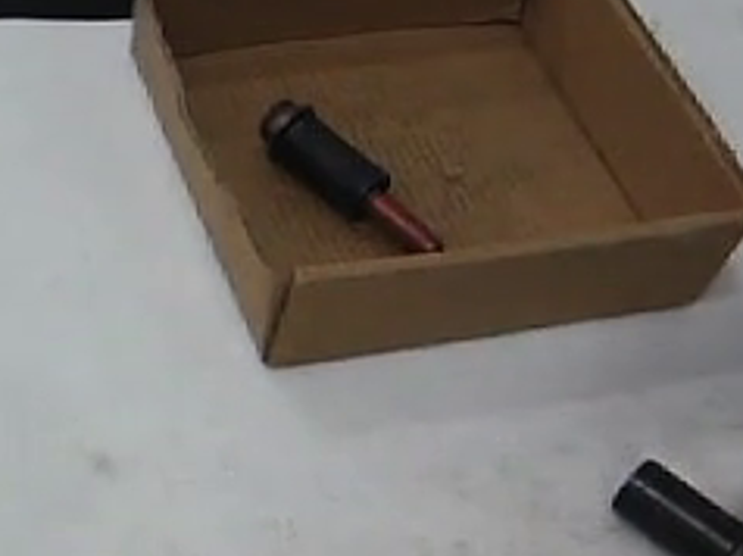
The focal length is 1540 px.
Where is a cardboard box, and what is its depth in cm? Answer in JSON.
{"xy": [469, 48], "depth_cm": 56.5}
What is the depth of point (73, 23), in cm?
54.8
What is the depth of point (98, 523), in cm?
42.3
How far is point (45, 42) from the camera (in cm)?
53.9
